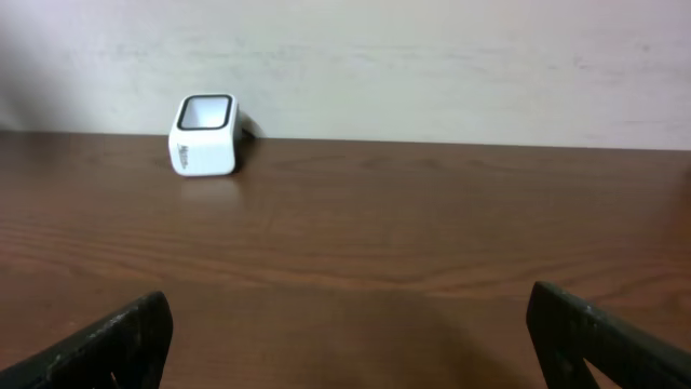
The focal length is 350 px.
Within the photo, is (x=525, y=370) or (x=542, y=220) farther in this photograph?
(x=542, y=220)

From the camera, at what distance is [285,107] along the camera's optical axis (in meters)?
0.584

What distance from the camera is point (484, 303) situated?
0.300 m

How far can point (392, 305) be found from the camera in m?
0.300

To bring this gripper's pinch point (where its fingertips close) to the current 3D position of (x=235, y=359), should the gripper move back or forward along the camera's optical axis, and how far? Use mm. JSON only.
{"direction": "forward", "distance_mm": 164}

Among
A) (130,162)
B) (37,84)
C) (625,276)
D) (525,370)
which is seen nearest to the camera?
(525,370)

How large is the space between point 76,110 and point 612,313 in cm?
81.8

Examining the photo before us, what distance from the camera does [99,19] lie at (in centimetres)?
53.7

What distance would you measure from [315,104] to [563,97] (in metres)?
0.386

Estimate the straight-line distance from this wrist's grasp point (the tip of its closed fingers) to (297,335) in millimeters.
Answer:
201

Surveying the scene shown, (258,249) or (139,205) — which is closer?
(258,249)

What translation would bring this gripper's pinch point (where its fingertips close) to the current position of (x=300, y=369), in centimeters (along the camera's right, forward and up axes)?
(-3.0, 15.7, -9.2)

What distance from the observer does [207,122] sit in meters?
0.501

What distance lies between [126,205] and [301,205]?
222mm

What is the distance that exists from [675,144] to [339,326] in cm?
63.0

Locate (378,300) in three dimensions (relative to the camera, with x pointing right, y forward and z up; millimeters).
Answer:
(31, 304, -93)

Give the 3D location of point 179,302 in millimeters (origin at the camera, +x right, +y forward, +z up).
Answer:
(-143, 307, -96)

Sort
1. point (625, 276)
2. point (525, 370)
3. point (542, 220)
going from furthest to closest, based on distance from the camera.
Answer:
point (542, 220) > point (625, 276) > point (525, 370)

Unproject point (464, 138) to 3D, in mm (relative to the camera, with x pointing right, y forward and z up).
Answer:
(204, 584, 90)

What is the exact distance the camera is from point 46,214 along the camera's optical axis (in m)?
0.425

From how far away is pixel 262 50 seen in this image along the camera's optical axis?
0.539 metres

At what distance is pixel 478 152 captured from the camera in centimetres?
55.7

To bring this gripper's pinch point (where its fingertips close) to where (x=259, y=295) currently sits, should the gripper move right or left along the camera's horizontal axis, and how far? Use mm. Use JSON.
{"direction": "left", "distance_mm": 74}

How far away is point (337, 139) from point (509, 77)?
0.935ft

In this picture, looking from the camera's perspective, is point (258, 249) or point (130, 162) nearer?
point (258, 249)

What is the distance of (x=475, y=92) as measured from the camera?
542 mm

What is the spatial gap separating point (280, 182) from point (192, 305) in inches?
8.56
